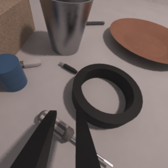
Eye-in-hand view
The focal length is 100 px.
Alignment to the pencil, two components please: lateral and vertical.
A. 6.5 cm right, then 10.6 cm down B. 6.5 cm left, then 10.6 cm up C. 6.5 cm right, then 10.6 cm up D. 6.5 cm left, then 10.6 cm down
C
You're looking through the wrist camera. How would you move to aim straight at the cup?
A. 0.6 cm left, then 8.7 cm up B. 0.6 cm left, then 8.7 cm down
A
Left or right of the gripper: the plate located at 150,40?
A. right B. left
A
What move in the gripper's own frame would carry the fingertips to the cylinder?
A. 7.3 cm right, then 3.0 cm down, then 3.6 cm forward B. 7.3 cm left, then 3.0 cm up, then 3.6 cm forward C. 7.3 cm right, then 3.0 cm up, then 3.6 cm forward D. 7.3 cm left, then 3.0 cm down, then 3.6 cm forward
B
Based on the wrist camera, what up or down move of the end effector aligns it with the plug located at 68,68 (cm)?
1.8 cm up
From the fingertips, how far forward (along the gripper axis) is the plate?
A. 183.8 cm B. 91.0 cm C. 22.3 cm D. 45.1 cm
C
Would you say the roll of tape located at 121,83 is less than 7 cm from the gripper's fingertips?
A. No B. Yes
A
What's the approach distance from the fingertips to the pencil?
A. 17.3 cm B. 26.7 cm
B
